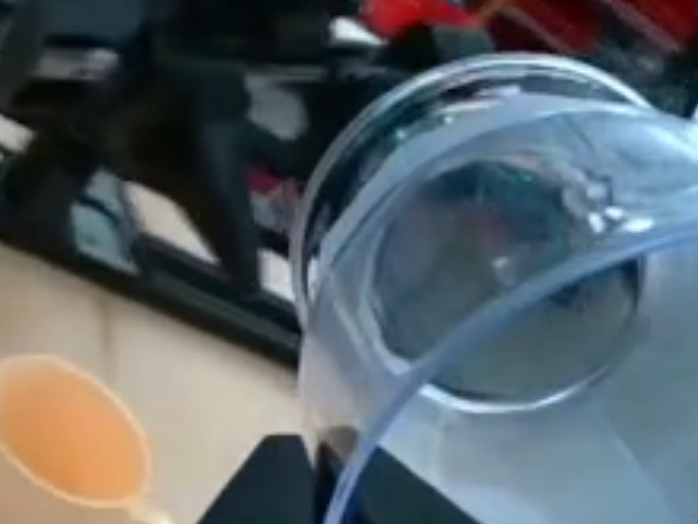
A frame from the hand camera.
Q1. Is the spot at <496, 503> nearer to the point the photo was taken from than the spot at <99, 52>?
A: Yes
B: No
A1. A

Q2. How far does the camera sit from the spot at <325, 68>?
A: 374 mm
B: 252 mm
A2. A

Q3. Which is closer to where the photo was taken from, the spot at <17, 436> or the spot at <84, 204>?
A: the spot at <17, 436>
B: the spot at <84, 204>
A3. A

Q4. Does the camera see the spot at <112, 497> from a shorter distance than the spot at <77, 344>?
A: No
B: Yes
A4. B

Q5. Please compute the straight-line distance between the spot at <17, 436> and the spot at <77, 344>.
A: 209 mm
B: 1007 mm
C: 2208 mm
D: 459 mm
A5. A

